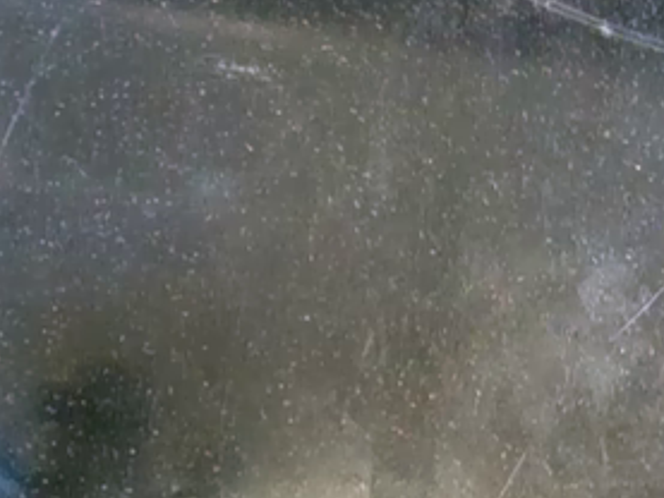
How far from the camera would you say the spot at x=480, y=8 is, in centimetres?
26.0 centimetres.

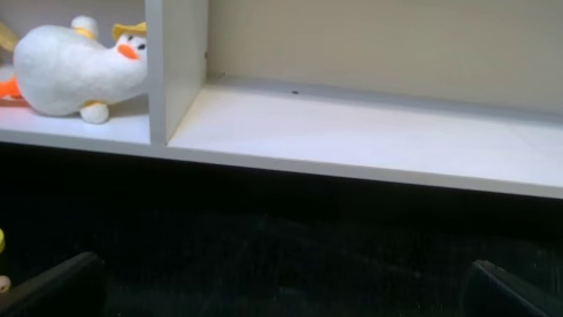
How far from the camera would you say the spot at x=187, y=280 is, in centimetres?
29.7 centimetres.

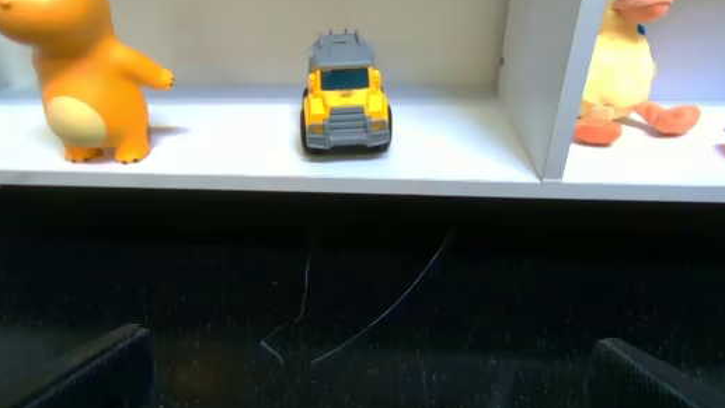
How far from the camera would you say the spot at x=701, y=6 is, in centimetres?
38.4 centimetres.

